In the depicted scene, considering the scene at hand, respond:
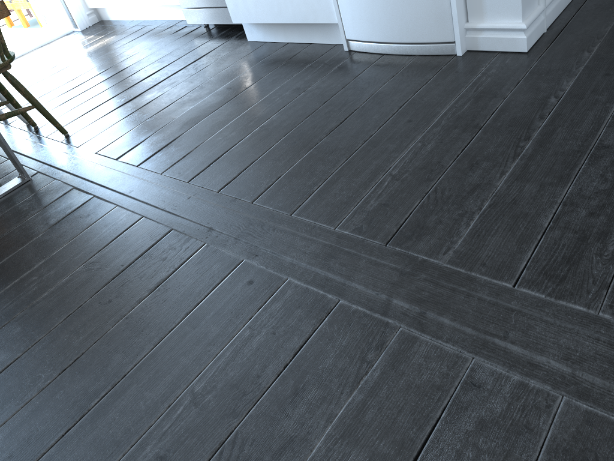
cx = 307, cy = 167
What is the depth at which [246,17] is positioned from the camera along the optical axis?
9.74 feet

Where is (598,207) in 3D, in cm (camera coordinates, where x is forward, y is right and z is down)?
(132, 73, 10)

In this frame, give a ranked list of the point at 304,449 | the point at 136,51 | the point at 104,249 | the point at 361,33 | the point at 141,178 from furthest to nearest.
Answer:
the point at 136,51 > the point at 361,33 > the point at 141,178 > the point at 104,249 > the point at 304,449

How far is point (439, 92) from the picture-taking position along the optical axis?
203 cm

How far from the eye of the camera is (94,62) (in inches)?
146

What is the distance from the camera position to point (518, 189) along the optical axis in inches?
57.3

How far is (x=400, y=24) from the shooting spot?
2.32 meters

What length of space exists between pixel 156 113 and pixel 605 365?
2180 mm

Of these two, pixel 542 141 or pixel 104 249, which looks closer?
pixel 542 141

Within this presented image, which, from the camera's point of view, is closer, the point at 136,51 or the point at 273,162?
the point at 273,162

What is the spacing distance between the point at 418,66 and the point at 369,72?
8.5 inches

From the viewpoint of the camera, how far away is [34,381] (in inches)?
52.6

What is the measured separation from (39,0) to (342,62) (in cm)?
1370

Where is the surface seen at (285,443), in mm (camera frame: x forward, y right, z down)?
(1026, -43, 535)

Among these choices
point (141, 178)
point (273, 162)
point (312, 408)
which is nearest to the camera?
point (312, 408)

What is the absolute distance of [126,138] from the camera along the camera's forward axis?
245 cm

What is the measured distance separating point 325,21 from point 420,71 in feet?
2.07

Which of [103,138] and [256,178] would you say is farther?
[103,138]

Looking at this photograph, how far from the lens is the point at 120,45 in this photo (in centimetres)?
391

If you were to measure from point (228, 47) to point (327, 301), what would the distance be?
2232 mm

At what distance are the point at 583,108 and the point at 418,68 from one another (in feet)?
2.42

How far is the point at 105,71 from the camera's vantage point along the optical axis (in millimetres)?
3461

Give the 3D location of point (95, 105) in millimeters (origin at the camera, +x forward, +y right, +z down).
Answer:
(2947, -1180, -346)
